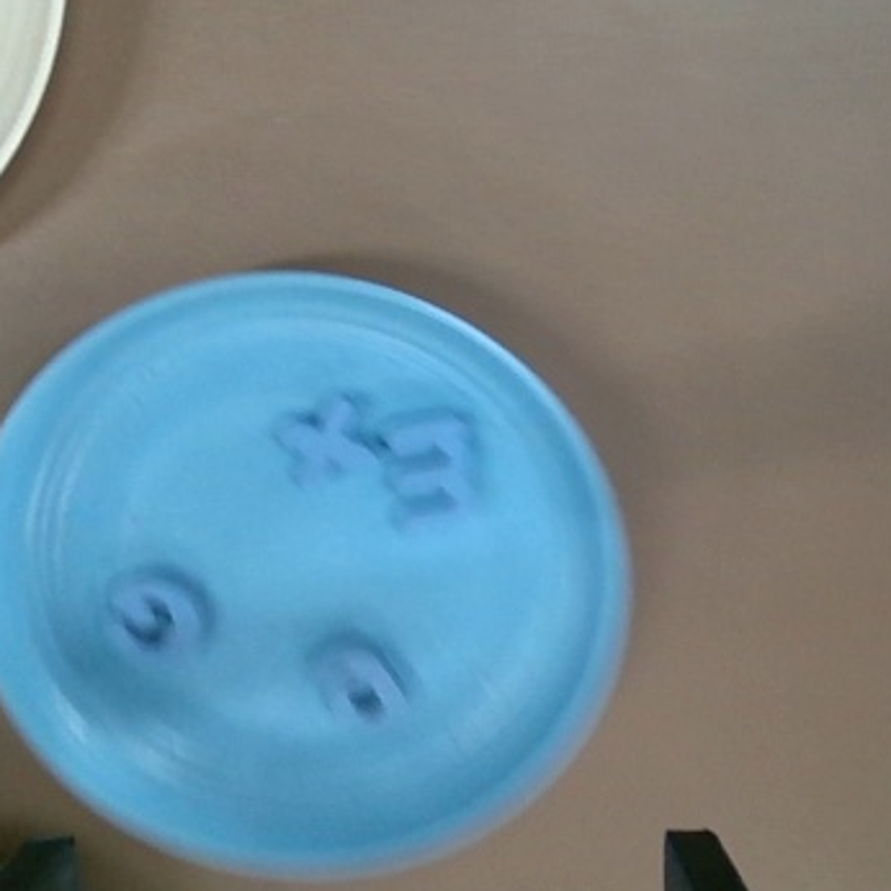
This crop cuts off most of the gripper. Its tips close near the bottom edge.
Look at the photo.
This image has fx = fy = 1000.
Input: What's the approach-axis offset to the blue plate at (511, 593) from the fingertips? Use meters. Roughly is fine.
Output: Around 0.16 meters forward.
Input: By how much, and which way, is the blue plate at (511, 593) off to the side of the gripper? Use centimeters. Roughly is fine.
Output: About 4 centimeters right.
